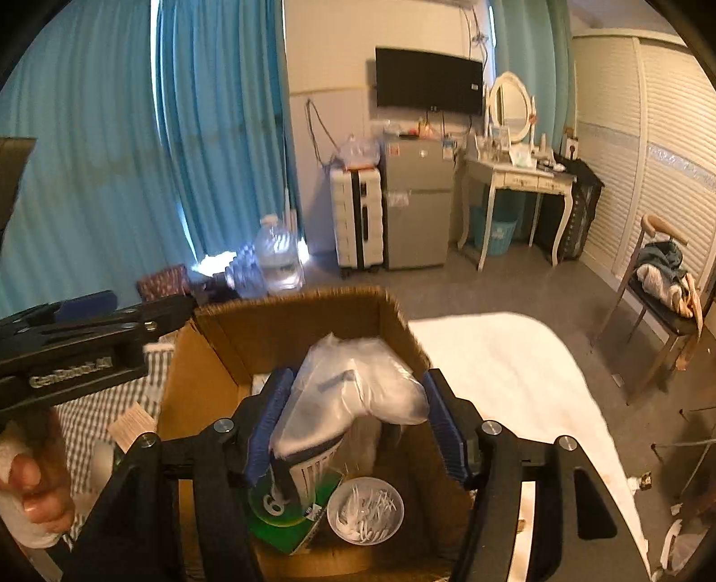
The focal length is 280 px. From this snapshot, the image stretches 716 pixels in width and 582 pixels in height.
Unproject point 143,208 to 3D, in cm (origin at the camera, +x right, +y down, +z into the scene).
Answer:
(-133.4, -53.1, 129.5)

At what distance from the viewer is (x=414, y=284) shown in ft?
5.28

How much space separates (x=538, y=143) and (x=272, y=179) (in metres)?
1.97

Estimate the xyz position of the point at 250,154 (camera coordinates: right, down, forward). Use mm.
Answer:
(-723, -925, 1614)

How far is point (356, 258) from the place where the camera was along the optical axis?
163.9 centimetres

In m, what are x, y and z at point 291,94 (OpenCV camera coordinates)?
(-0.420, -1.251, 1.402)

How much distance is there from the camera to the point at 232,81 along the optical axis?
1315 mm

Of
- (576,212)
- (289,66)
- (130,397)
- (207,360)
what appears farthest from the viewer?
(576,212)

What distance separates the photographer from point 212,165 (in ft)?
5.31

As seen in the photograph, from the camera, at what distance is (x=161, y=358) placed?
389mm

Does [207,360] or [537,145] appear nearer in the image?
[207,360]

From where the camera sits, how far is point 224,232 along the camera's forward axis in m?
1.91

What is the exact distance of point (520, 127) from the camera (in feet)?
4.80

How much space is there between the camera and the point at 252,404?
3.48 inches

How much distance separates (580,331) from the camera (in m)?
1.16

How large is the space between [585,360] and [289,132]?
214.7 centimetres

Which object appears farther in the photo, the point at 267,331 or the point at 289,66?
the point at 289,66

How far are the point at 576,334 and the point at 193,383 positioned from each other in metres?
1.63

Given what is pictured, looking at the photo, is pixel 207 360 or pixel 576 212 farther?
pixel 576 212

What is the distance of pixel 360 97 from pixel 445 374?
68.37 inches

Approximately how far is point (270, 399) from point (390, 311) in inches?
7.46

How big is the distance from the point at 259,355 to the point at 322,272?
1458mm

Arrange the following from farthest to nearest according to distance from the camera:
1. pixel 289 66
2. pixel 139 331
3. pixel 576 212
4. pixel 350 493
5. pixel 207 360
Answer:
1. pixel 576 212
2. pixel 289 66
3. pixel 207 360
4. pixel 350 493
5. pixel 139 331
